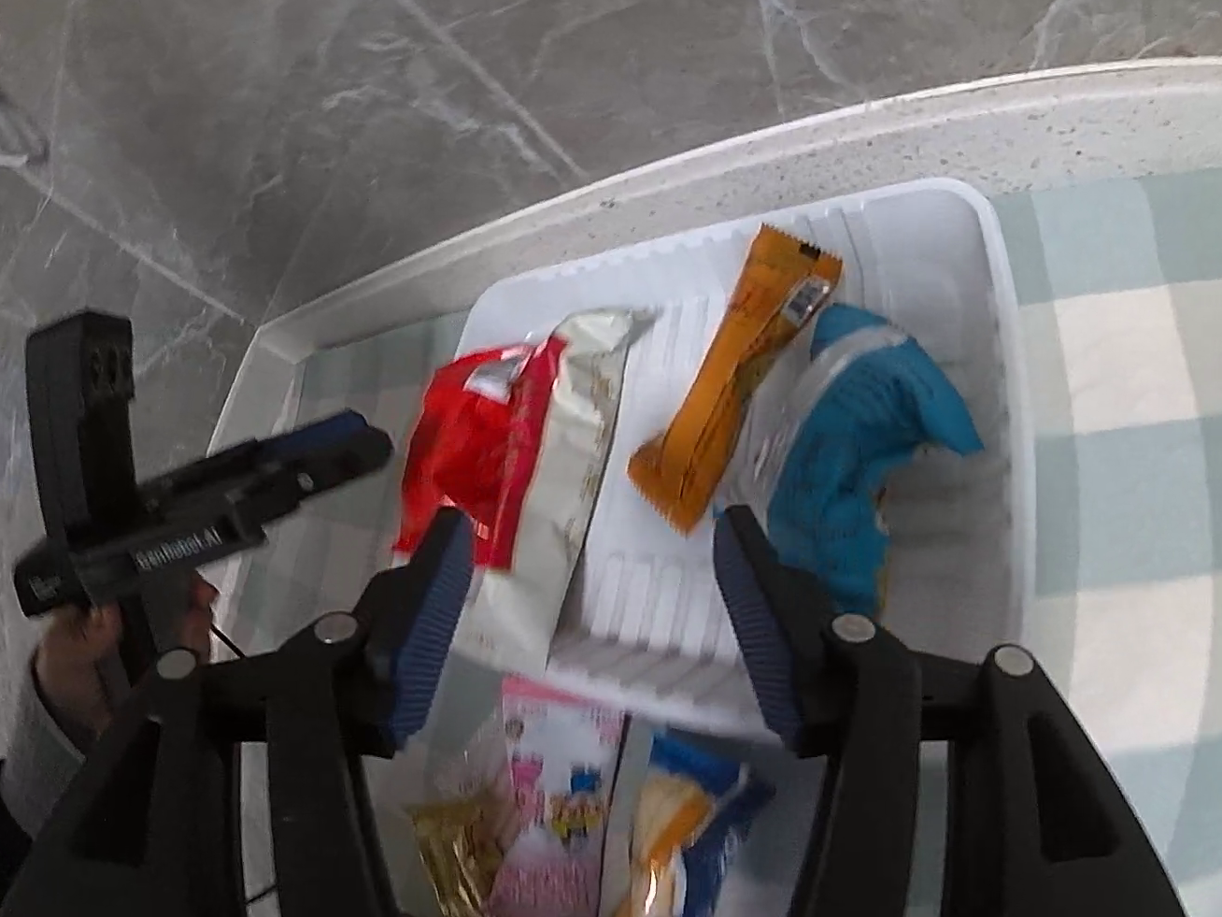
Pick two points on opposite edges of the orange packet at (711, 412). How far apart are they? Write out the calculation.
Actual size ≈ 12.0 cm
Opposite edges: (657, 511), (805, 242)
Size in pixels = √((805 − 657)² + (511 − 242)²) = 307 px
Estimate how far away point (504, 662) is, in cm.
20.5
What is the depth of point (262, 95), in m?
0.24
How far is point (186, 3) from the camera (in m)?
0.18
